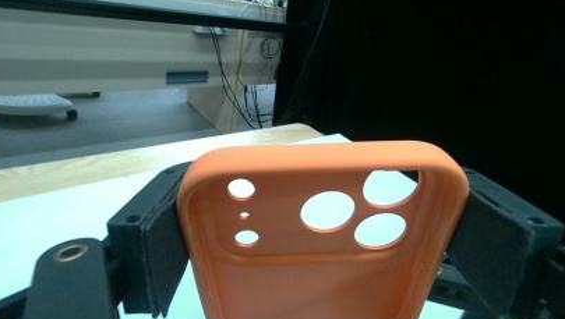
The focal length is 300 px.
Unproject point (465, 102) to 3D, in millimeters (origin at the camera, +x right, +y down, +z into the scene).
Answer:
(690, -216, 1138)

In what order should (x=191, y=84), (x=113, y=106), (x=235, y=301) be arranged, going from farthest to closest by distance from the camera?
(x=113, y=106)
(x=191, y=84)
(x=235, y=301)

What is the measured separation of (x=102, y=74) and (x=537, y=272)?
59.24 inches

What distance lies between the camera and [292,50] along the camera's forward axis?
142.3 centimetres

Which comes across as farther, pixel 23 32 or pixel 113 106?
pixel 113 106

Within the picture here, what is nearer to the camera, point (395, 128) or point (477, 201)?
point (477, 201)

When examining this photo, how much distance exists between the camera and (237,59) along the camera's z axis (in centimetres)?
161.8

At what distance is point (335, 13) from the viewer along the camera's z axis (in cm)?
136.5

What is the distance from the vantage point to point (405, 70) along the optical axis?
131.9cm

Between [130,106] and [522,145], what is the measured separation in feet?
6.691

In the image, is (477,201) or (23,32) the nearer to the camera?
(477,201)

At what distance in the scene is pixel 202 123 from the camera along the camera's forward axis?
6.426 feet

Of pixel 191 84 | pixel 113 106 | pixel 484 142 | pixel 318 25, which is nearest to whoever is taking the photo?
pixel 484 142

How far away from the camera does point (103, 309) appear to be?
0.047 m

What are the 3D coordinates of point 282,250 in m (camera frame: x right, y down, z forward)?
(0.000, 0.026, 0.087)

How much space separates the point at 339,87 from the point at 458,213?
5.176 feet

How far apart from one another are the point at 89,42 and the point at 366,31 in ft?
3.916

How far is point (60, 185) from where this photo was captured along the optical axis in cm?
36.9

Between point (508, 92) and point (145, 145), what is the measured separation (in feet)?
5.315

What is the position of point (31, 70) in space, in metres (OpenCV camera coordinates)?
(-0.936, -0.333, 1.120)

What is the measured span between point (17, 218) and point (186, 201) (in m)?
0.325

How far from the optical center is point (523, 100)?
98.9 cm

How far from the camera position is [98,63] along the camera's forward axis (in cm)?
123.6
